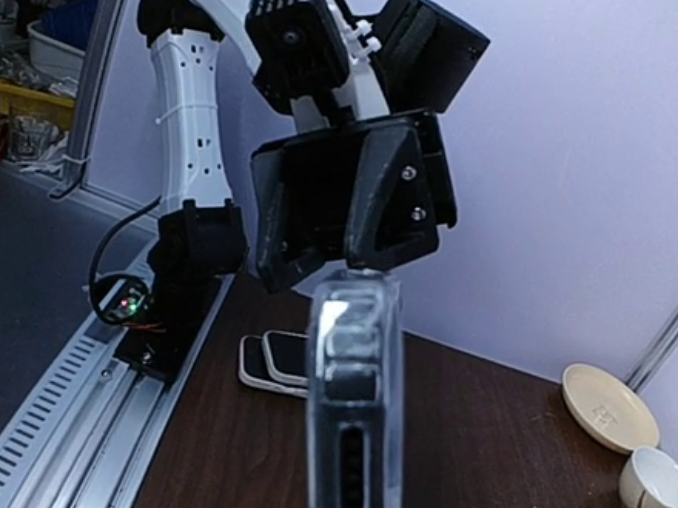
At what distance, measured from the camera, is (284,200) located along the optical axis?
232 mm

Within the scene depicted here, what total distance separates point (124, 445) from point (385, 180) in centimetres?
34.9

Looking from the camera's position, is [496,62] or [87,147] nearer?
[496,62]

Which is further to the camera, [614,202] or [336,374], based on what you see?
[614,202]

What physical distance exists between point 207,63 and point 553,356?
0.705 metres

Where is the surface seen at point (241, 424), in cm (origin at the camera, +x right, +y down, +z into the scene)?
(-9.7, 16.7, 49.0)

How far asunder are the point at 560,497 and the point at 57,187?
81.0cm

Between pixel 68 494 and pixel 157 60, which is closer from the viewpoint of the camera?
pixel 68 494

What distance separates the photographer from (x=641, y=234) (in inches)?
28.52

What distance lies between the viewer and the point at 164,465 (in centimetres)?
41.3

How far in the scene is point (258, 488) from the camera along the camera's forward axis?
1.415ft

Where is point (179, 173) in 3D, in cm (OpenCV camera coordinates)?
(-15.8, -8.0, 49.7)

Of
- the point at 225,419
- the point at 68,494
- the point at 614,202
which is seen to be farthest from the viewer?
the point at 614,202

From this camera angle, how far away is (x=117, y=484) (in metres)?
0.376

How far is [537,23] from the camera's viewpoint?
60.0 centimetres

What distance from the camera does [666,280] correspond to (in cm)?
76.0

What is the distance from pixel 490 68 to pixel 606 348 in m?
0.526

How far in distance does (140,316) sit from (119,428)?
15.1 cm

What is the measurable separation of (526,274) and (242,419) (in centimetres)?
48.5

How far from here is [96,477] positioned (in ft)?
1.220

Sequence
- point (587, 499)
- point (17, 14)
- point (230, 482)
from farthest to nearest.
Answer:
point (17, 14)
point (587, 499)
point (230, 482)

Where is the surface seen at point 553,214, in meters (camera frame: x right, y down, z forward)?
(0.313, -0.058, 0.718)

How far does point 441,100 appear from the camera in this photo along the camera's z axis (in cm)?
31.2
